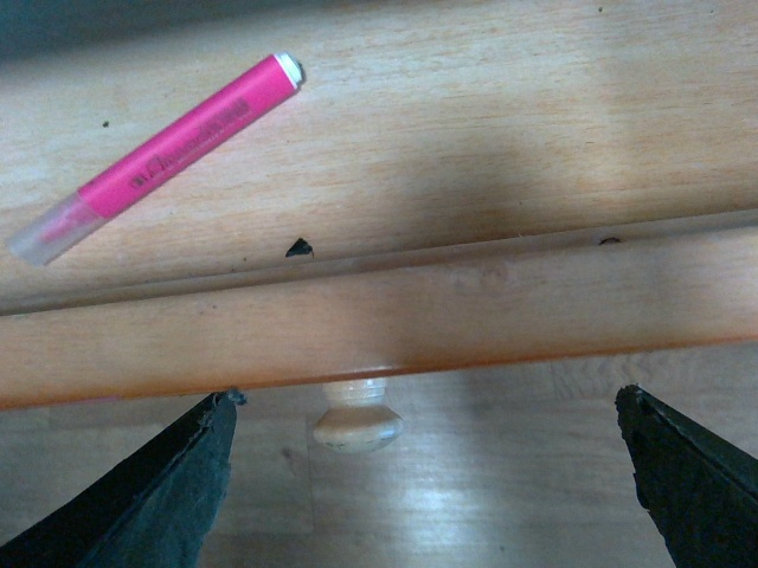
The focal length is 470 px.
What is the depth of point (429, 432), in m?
0.44
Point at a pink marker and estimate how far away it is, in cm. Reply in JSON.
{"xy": [160, 154], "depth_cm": 18.5}
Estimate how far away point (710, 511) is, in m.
0.07
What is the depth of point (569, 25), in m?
0.18
